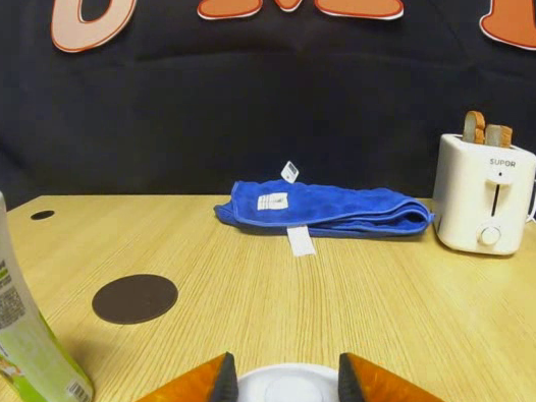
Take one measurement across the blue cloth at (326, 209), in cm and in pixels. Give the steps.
Real span ≈ 34.8 cm
Edge pixels: (228, 201), (432, 219)
Span in pixels = √((432 - 228)² + (219 - 201)²) = 205 px
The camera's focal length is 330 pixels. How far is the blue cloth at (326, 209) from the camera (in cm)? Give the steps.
Distance from the camera = focal length × real span / span in pixels = 330 × 34.8 / 205 = 56.0 cm
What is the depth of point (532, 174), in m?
0.36
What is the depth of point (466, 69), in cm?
53.7
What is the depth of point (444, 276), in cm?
37.3
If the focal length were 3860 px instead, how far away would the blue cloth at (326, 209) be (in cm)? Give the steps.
Distance from the camera = focal length × real span / span in pixels = 3860 × 34.8 / 205 = 655.3 cm
